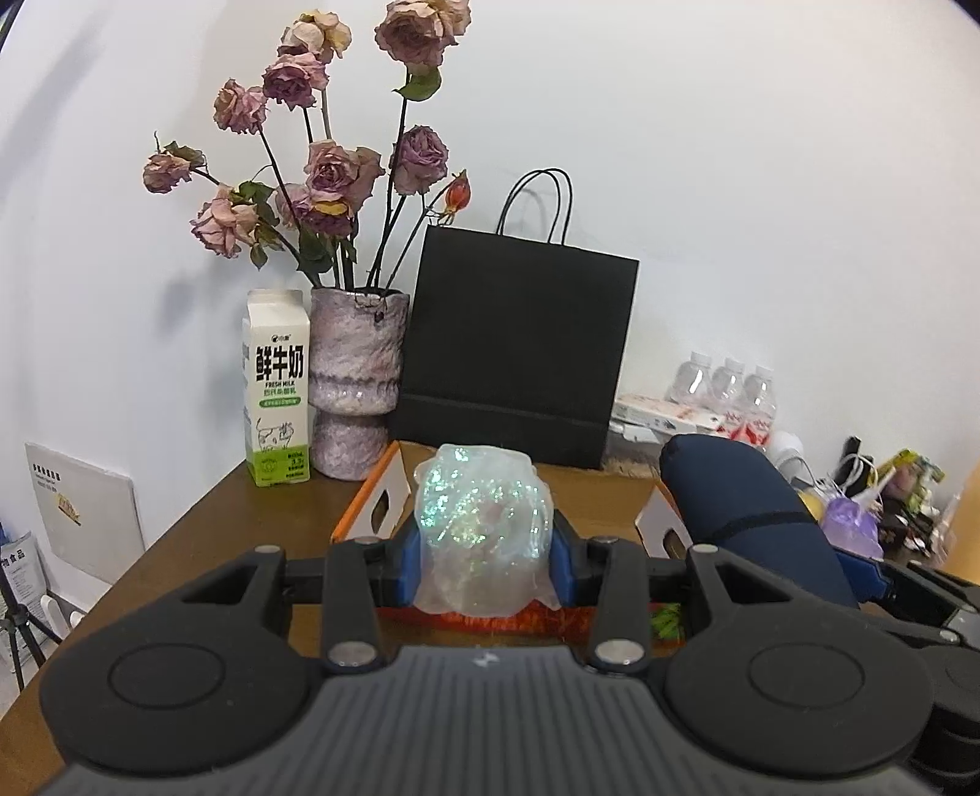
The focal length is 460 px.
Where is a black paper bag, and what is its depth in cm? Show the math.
Location: (515, 338)
Endpoints: (408, 329), (620, 366)
Size in pixels = √((620 − 408)² + (366 − 329)²) = 215 px
Physical size ≈ 25.4 cm
Distance from the camera = focal length × physical size ÷ size in pixels = 460 × 25.4 ÷ 215 = 54.3 cm
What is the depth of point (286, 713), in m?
0.04
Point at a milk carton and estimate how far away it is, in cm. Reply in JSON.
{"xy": [274, 324], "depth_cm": 47.7}
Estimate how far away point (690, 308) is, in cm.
63.0
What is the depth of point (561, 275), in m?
0.51
